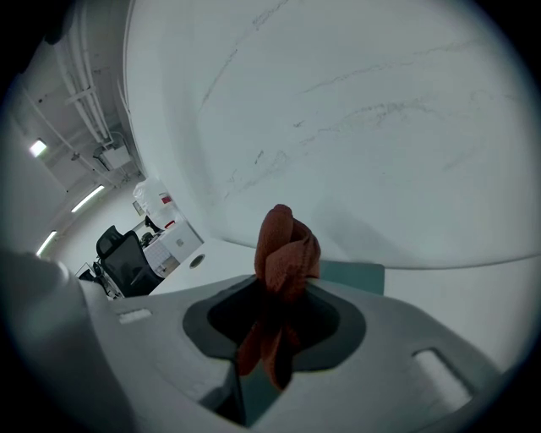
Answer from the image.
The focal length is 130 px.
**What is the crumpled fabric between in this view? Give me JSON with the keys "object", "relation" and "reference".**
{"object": "crumpled fabric", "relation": "between", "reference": "the gripper's jaws"}

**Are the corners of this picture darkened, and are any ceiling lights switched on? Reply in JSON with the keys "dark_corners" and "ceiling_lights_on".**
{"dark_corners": true, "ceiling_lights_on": true}

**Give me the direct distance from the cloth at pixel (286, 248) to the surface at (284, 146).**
Somewhere around 110 mm.

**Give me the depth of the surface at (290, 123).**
Approximately 115 mm.

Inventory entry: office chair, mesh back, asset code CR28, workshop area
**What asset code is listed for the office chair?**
CR28

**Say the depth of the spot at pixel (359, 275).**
Somewhere near 131 mm.

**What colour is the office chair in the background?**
The office chair is black.

